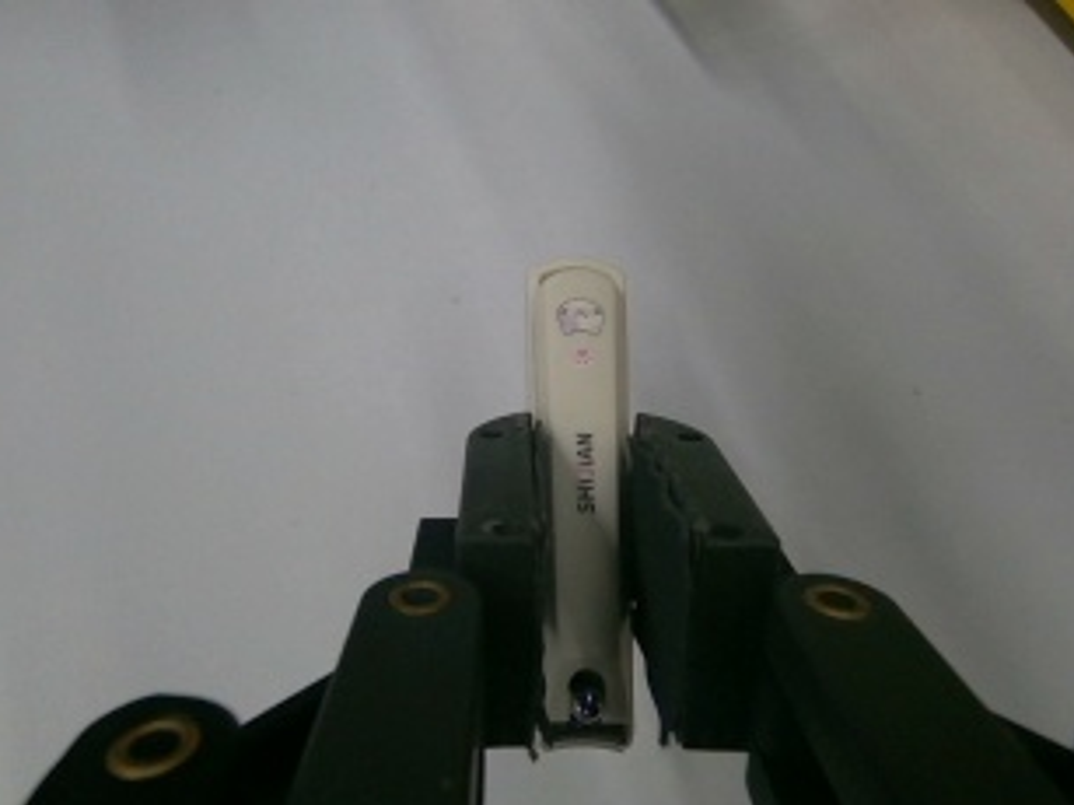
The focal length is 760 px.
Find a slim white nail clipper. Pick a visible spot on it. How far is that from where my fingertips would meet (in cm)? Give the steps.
Where the fingertips would meet: pixel (566, 464), depth ≈ 11.2 cm
Slim white nail clipper: pixel (575, 288), depth ≈ 9.3 cm
Ahead = object depth − fingertip depth = 9.3 − 11.2 = -1.9 cm
Right of the fingertips ≈ 0.0 cm
Down from the fingertips ≈ -2.2 cm
Straight-line distance = √(ahead² + right² + down²) = √((-1.9)² + 0.0² + (-2.2)²) = 2.9 cm
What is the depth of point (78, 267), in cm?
19.4
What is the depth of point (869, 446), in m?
0.160
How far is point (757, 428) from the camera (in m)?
0.163
